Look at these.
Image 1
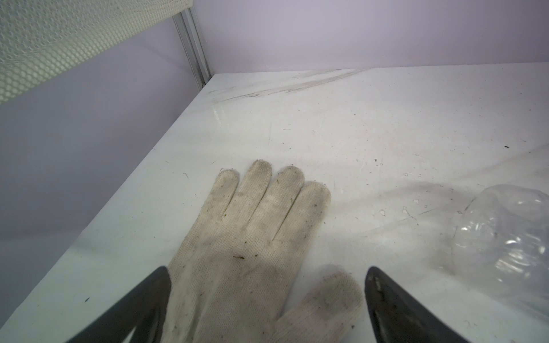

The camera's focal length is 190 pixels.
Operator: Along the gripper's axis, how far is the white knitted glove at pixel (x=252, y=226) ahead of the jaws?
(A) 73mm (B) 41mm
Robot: A
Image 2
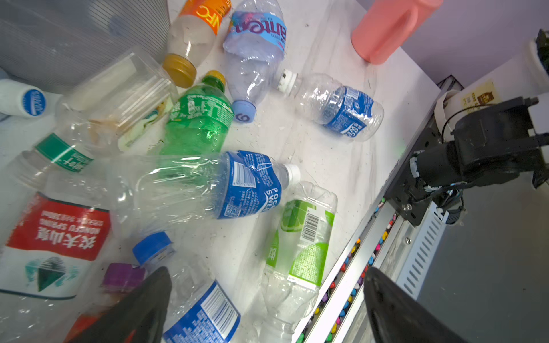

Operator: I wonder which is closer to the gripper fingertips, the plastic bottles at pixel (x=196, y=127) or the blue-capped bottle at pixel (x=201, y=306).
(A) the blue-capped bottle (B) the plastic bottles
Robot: A
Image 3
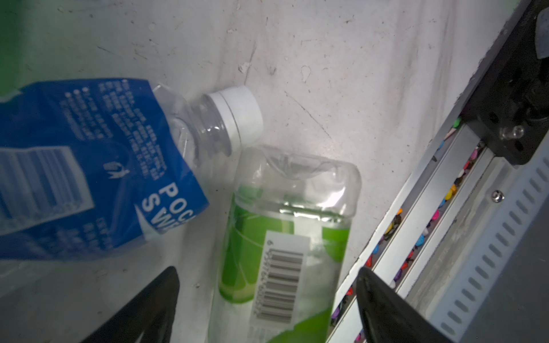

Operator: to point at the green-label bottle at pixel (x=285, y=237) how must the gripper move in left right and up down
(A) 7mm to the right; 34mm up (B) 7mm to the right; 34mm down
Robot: A
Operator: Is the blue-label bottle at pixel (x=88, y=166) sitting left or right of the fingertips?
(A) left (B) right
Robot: A
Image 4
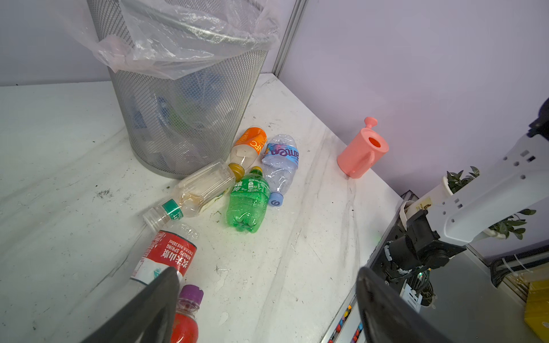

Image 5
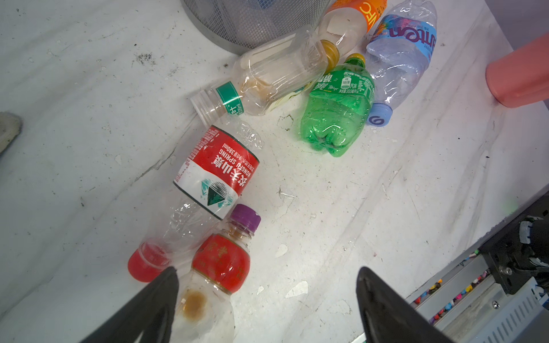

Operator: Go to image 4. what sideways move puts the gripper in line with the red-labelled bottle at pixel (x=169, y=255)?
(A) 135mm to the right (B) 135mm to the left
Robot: B
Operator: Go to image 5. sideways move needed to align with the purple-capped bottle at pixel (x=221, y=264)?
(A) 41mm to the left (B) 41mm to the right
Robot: A
